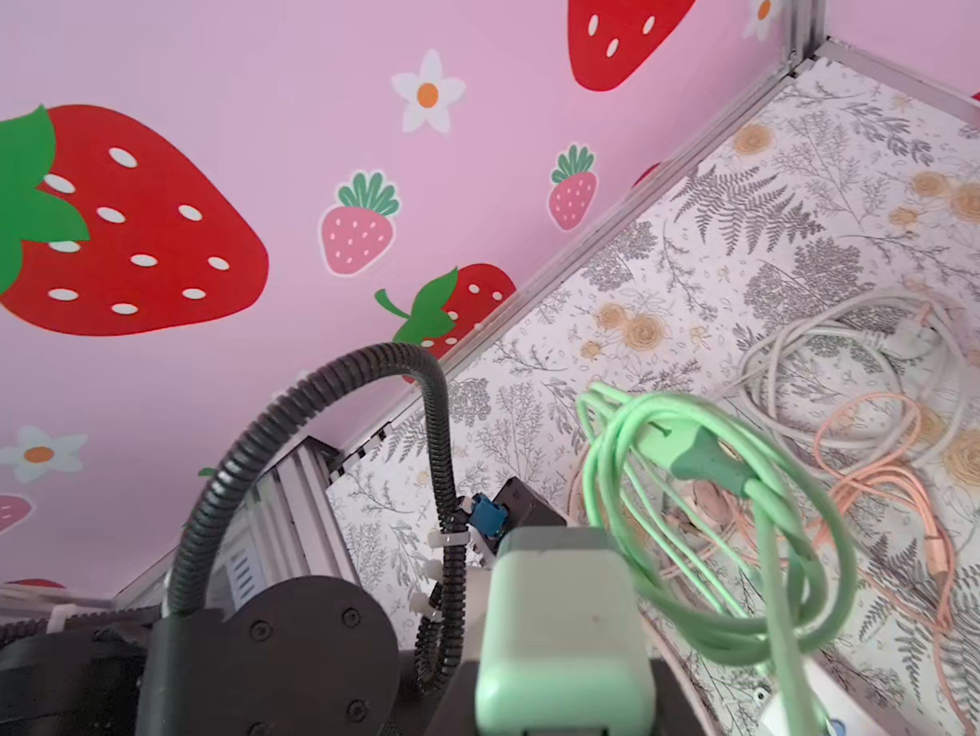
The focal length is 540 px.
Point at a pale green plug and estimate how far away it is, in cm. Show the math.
Pixel: (556, 651)
Edge pixels: (475, 703), (655, 703)
Apparent span = 655 - 475 = 180 px
Actual span ≈ 2.5 cm
Depth = focal length × actual span / apparent span = 540 × 2.5 / 180 = 7.5 cm
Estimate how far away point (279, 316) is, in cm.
50.0
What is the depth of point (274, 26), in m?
0.366
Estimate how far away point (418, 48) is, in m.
0.424
